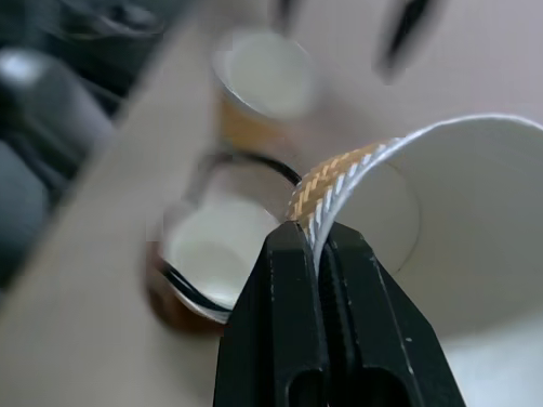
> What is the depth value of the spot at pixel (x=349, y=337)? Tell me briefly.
6.3 centimetres from the camera.
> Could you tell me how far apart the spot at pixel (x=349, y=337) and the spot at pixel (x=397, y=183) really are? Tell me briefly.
Roughly 8.9 centimetres in a straight line.
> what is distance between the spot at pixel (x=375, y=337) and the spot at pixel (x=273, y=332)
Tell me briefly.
Roughly 1.5 centimetres.
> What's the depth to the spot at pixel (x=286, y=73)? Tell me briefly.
About 32.0 centimetres from the camera.
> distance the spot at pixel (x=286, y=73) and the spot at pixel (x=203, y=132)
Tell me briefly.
Looks like 9.0 centimetres.
